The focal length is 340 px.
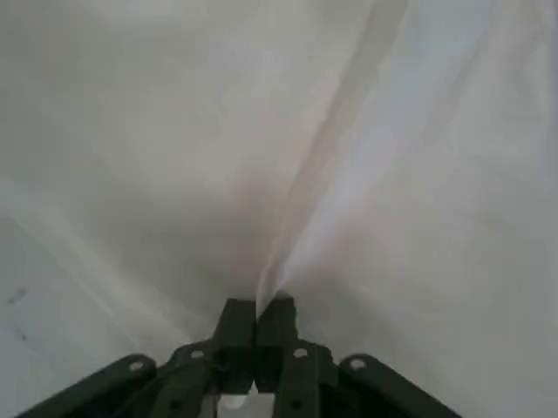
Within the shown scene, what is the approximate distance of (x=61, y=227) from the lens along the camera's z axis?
0.169m

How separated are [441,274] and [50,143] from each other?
204mm

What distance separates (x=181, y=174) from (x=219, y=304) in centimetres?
6.8

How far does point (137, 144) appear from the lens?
0.165 meters

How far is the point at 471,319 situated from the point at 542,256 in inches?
1.78

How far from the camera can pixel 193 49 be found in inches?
6.30

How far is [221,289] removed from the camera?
170 mm

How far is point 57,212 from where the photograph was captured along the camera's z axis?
0.554 feet

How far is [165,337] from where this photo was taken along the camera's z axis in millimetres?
172

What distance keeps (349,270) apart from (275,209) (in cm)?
4.6

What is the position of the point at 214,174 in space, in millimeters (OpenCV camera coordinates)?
(-33, -19, 165)

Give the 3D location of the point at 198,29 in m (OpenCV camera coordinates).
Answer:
(-0.040, -0.087, 0.159)

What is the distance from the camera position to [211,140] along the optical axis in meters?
0.164

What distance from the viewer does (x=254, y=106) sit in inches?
6.36

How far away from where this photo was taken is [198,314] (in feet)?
0.566

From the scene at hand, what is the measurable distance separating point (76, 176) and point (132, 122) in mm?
39

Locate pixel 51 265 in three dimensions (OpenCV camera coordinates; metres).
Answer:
(-0.117, 0.027, 0.170)

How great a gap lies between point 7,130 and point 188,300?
0.122 metres
